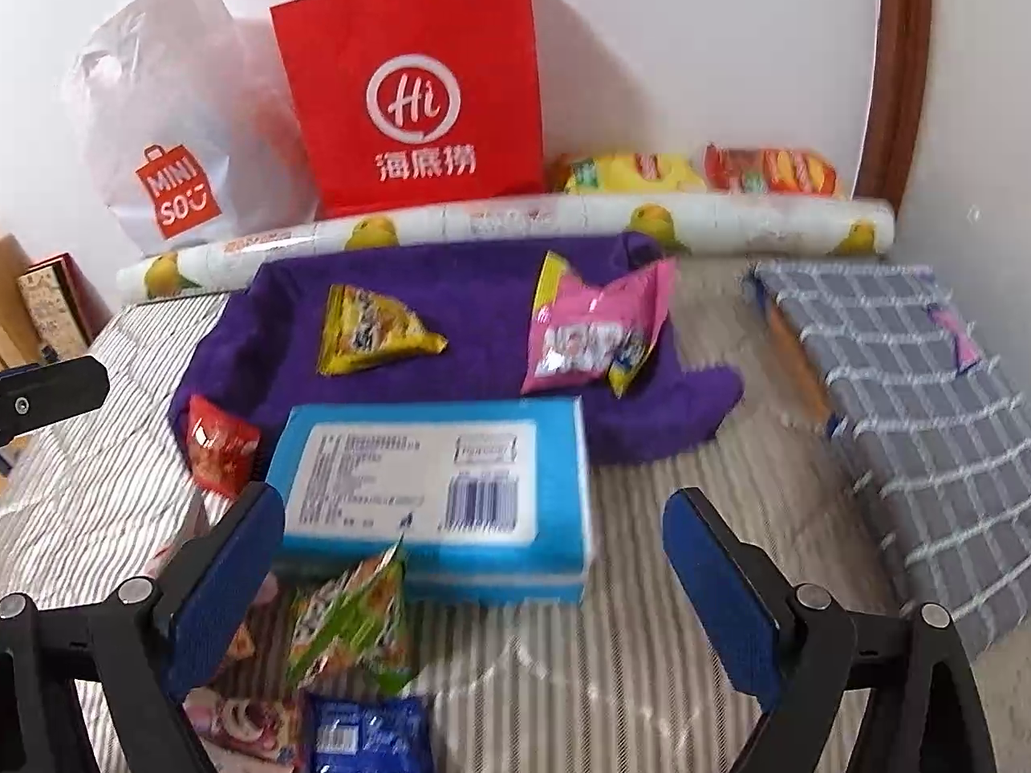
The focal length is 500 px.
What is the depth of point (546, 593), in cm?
20.8
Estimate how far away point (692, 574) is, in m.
0.09
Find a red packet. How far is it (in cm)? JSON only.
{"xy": [220, 442], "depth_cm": 25.9}
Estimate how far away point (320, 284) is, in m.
0.44
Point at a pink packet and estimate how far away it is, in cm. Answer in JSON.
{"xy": [590, 333], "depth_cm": 29.5}
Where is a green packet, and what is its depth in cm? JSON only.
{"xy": [349, 623], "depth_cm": 16.2}
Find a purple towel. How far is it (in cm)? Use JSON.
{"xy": [473, 290], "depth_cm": 41.7}
